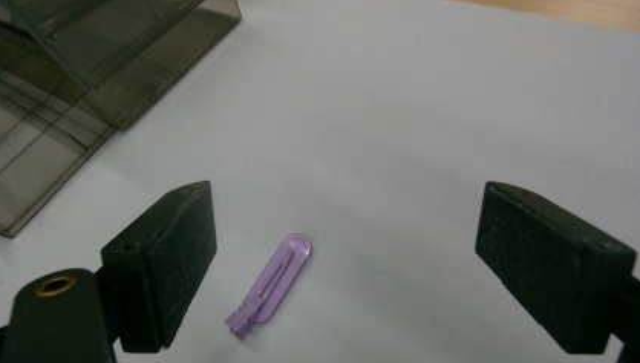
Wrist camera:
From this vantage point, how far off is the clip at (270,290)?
approx. 153 millimetres

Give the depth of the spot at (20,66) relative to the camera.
approx. 272 millimetres

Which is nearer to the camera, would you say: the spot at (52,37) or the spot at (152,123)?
the spot at (52,37)

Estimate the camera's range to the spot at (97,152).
approx. 215 millimetres

